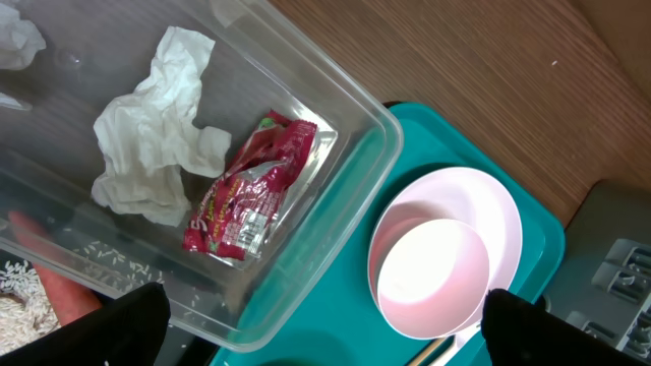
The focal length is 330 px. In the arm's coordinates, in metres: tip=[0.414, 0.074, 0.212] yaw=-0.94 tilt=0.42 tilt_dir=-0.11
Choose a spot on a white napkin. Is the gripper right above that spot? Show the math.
White napkin: at (153, 142)
Going straight down, the gripper lands at: (262, 195)
Error right in the image ≈ -0.077 m
Error up in the image ≈ 0.039 m
Image right, in the arm's axes = (cos(yaw), sin(yaw)) = (cos(-0.94), sin(-0.94)) = (0.590, -0.808)
Image up, in the arm's axes = (-sin(yaw), cos(yaw)) = (0.808, 0.590)
Move = error right × image right + error up × image up = -0.077 × (0.590, -0.808) + 0.039 × (0.808, 0.590) = (-0.014, 0.085) m
New position = tip + move = (0.414, 0.074) + (-0.014, 0.085) = (0.400, 0.159) m
Length of the move = √((-0.014)² + 0.085²) = 0.086 m
Lined up (within 0.02 m)? 0.086 ≥ 0.02, so no
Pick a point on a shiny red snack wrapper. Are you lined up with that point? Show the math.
Shiny red snack wrapper: at (229, 225)
Going straight down, the gripper lands at: (262, 195)
Error right in the image ≈ -0.024 m
Error up in the image ≈ -0.023 m
Image right, in the arm's axes = (cos(yaw), sin(yaw)) = (cos(-0.94), sin(-0.94)) = (0.590, -0.808)
Image up, in the arm's axes = (-sin(yaw), cos(yaw)) = (0.808, 0.590)
Move = error right × image right + error up × image up = -0.024 × (0.590, -0.808) + (-0.023) × (0.808, 0.590) = (-0.033, 0.006) m
New position = tip + move = (0.414, 0.074) + (-0.033, 0.006) = (0.381, 0.080) m
Length of the move = √((-0.033)² + 0.006²) = 0.034 m
Lined up (within 0.02 m)? 0.034 ≥ 0.02, so no
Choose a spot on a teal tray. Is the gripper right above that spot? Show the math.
Teal tray: at (336, 333)
Going straight down, the gripper lands at: (262, 195)
Error right in the image ≈ 0.079 m
Error up in the image ≈ -0.159 m
Image right, in the arm's axes = (cos(yaw), sin(yaw)) = (cos(-0.94), sin(-0.94)) = (0.590, -0.808)
Image up, in the arm's axes = (-sin(yaw), cos(yaw)) = (0.808, 0.590)
Move = error right × image right + error up × image up = 0.079 × (0.590, -0.808) + (-0.159) × (0.808, 0.590) = (-0.082, -0.158) m
New position = tip + move = (0.414, 0.074) + (-0.082, -0.158) = (0.332, -0.084) m
Length of the move = √((-0.082)² + (-0.158)²) = 0.178 m
Lined up (within 0.02 m)? 0.178 ≥ 0.02, so no
